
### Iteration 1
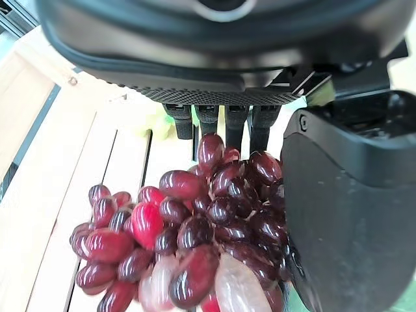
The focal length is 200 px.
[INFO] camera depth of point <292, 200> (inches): 3.1
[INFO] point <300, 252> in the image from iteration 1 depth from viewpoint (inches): 3.2

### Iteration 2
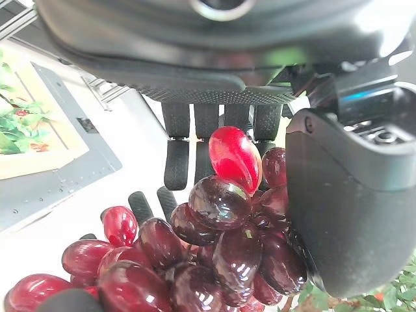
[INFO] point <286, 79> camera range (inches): 2.4
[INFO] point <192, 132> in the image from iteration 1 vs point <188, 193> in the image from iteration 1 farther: point <192, 132> in the image from iteration 1
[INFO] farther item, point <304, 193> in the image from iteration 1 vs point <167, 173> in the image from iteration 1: point <167, 173> in the image from iteration 1

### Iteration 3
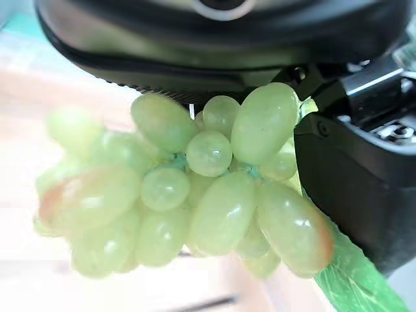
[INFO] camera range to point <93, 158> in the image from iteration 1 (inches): 10.0
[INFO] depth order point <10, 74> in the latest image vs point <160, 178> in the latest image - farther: point <10, 74> in the latest image
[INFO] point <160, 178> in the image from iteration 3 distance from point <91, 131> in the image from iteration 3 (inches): 1.5
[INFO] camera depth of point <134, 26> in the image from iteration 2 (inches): 1.4
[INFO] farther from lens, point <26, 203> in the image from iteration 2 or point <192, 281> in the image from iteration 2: point <26, 203> in the image from iteration 2
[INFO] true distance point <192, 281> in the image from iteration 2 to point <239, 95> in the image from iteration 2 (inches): 2.8
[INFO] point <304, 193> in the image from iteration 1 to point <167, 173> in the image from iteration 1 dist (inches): 3.1
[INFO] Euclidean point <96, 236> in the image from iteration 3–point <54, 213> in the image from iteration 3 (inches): 0.7
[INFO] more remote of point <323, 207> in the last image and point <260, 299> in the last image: point <260, 299> in the last image
